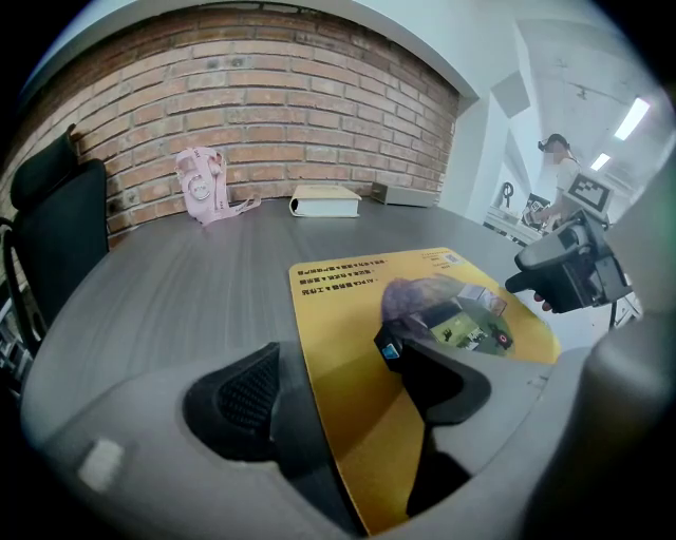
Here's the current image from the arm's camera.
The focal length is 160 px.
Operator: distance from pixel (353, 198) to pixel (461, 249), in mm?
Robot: 259
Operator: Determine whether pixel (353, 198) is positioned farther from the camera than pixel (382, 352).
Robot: yes
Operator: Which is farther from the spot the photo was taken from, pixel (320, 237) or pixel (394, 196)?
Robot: pixel (394, 196)
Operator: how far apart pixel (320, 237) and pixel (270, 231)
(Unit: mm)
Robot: 94
